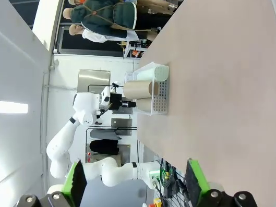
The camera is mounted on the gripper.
- Which sits in front relative to the camera, the basket at x=159, y=99 or the surface at x=32, y=41?
- the basket at x=159, y=99
- What's the depth to the surface at x=103, y=108 in centimetres?
- around 91 centimetres
- How far is the surface at x=254, y=73 from me, looking through this camera in centimetres?
- around 30 centimetres
